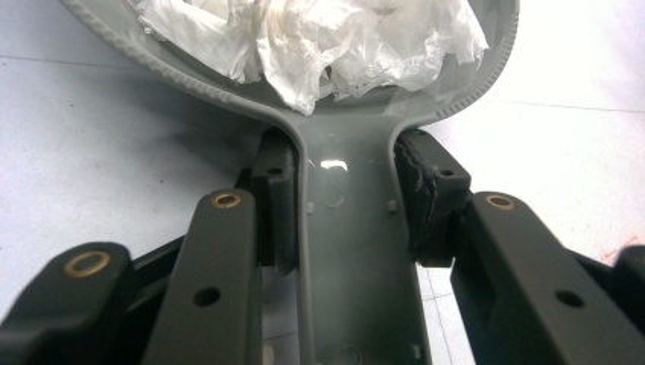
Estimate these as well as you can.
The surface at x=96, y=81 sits 106 mm from the camera.
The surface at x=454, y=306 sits 127 mm from the camera.
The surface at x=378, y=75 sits 105 mm from the camera.
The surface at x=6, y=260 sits 82 mm from the camera.
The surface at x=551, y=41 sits 235 mm from the camera.
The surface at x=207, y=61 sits 97 mm from the camera.
